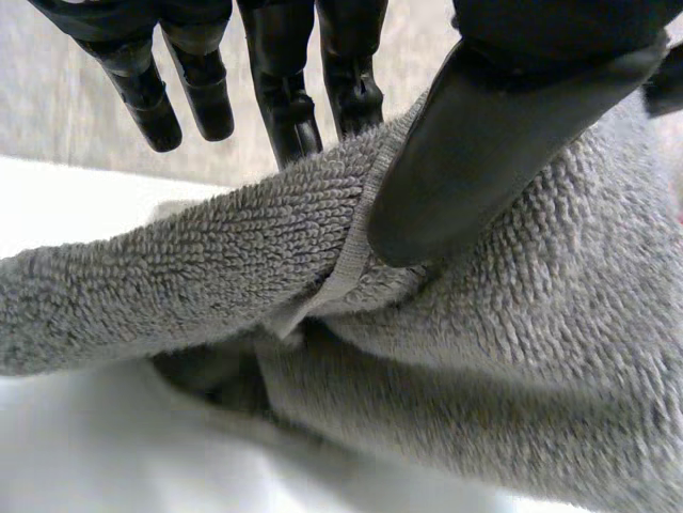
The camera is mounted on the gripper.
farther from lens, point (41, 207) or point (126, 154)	point (126, 154)
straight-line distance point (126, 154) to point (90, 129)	5.2 centimetres
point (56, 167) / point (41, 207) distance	18.9 centimetres
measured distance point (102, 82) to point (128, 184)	13.3 centimetres
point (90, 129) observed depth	55.0 centimetres
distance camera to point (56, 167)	53.0 centimetres
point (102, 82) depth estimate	53.8 centimetres
